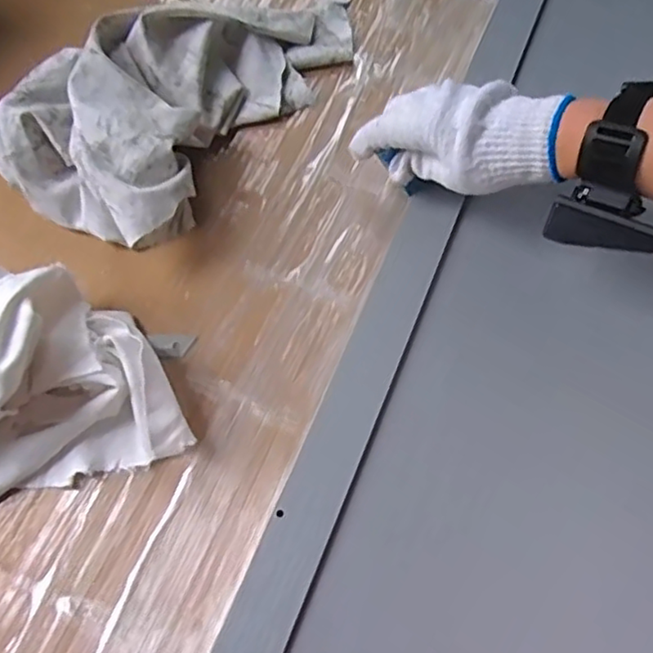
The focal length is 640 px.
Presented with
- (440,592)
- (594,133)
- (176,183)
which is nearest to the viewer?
(594,133)

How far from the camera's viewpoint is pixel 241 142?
1.777ft

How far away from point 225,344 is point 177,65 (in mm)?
240

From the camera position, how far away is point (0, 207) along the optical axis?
1.750 ft

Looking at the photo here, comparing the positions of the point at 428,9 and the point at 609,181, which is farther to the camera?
the point at 428,9

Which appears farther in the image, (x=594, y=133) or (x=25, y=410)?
(x=25, y=410)

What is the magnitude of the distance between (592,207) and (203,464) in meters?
0.303

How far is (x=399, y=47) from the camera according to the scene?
590 mm

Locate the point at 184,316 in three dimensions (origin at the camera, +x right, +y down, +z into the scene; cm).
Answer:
(-10.8, -0.7, 49.5)

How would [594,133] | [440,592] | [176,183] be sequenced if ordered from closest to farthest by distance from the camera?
[594,133], [176,183], [440,592]

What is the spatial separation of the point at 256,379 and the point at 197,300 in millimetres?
88

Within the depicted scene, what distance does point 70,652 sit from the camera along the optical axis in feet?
1.303

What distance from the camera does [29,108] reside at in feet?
1.612

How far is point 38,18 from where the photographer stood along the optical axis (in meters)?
0.636

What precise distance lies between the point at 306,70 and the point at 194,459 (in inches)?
13.88

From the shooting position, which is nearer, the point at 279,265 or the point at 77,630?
the point at 77,630

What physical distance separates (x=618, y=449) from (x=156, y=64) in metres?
0.521

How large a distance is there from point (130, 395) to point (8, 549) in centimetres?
12.3

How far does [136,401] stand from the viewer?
43.3 centimetres

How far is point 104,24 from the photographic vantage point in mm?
529

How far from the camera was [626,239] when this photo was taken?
393 mm

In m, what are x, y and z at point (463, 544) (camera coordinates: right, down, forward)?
(0.127, 0.202, 0.583)

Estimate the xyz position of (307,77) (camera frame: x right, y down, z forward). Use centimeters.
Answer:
(-1.6, -22.2, 57.4)
